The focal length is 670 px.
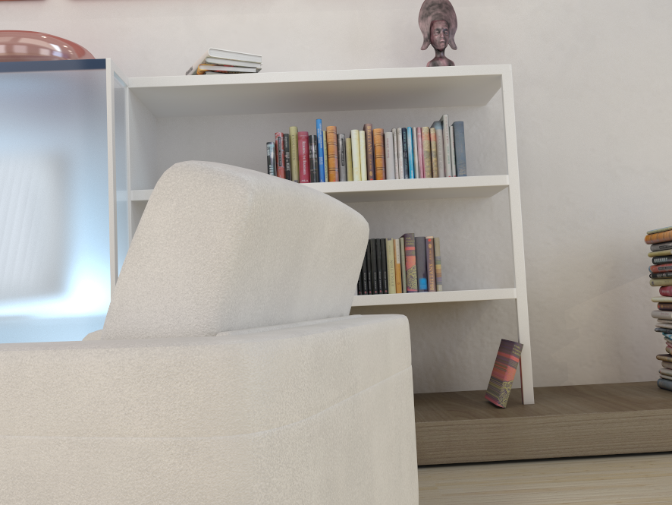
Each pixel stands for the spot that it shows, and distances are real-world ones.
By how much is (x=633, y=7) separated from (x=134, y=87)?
94.8 inches

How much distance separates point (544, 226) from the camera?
10.5 ft

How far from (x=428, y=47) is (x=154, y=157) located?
1.41 metres

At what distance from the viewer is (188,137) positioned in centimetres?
320

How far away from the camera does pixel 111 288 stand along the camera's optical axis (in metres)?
2.47

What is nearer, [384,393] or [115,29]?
[384,393]

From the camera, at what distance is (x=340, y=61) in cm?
324

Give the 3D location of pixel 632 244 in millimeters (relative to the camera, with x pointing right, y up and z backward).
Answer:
(1421, 36, -3198)

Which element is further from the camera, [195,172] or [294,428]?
[195,172]

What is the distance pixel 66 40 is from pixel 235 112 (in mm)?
778

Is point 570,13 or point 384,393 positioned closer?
point 384,393

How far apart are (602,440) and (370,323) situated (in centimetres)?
159

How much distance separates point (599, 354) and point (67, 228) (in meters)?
2.40

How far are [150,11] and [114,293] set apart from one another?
259 centimetres

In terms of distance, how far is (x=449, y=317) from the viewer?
3.16 m

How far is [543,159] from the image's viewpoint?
322 cm

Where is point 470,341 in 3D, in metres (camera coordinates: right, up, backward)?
(0.63, -0.42, -3.15)

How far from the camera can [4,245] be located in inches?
97.4

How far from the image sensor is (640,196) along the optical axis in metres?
3.22

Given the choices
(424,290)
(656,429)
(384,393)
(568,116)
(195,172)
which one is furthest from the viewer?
(568,116)

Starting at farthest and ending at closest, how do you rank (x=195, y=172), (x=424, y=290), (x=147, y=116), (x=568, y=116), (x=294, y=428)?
(x=568, y=116)
(x=147, y=116)
(x=424, y=290)
(x=195, y=172)
(x=294, y=428)

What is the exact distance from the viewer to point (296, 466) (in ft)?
2.87

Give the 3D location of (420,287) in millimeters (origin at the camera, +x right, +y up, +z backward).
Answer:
(350, -144, -2775)
